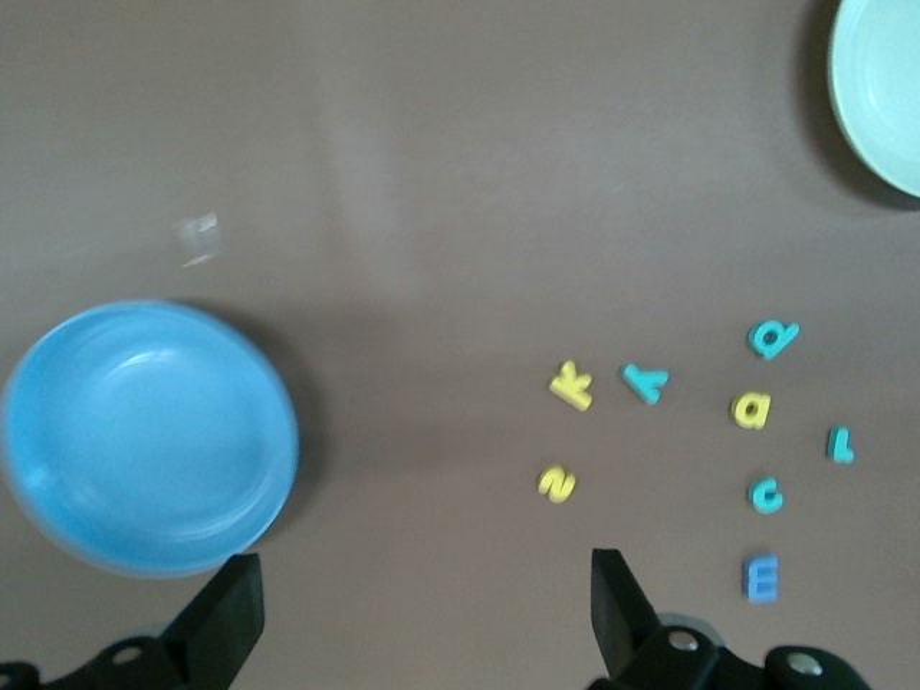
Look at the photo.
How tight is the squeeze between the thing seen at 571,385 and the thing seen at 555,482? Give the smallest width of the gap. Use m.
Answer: 0.047
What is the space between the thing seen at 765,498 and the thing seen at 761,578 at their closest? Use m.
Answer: 0.036
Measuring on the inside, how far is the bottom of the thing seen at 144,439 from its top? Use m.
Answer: 0.021
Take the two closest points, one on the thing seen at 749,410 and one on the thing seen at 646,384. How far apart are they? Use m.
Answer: 0.055
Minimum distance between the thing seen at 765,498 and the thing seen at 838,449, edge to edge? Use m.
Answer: 0.044
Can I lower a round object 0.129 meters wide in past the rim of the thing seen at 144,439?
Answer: yes
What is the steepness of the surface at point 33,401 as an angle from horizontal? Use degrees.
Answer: 35
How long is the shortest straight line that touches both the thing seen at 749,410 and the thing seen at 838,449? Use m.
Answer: 0.055
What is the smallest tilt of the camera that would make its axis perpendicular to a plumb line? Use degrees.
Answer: 80
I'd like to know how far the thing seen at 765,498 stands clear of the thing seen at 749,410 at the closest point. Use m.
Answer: 0.042
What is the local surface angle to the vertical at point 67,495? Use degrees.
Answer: 57
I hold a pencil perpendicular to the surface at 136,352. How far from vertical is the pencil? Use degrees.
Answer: 10
